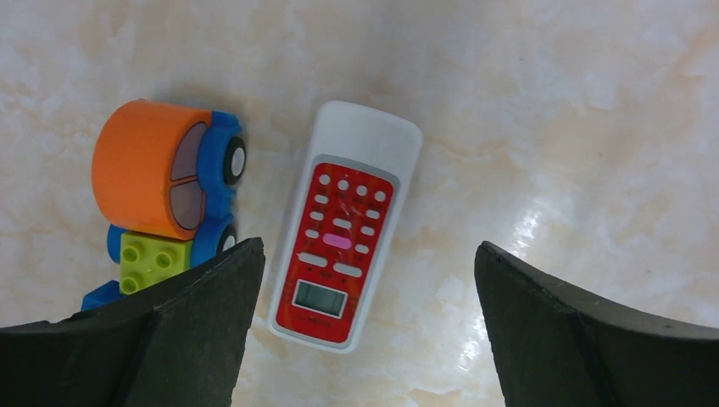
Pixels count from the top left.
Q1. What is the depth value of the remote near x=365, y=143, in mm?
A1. 182 mm

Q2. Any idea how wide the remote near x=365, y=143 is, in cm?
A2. 5.4 cm

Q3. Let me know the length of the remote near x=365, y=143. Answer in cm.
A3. 13.2 cm

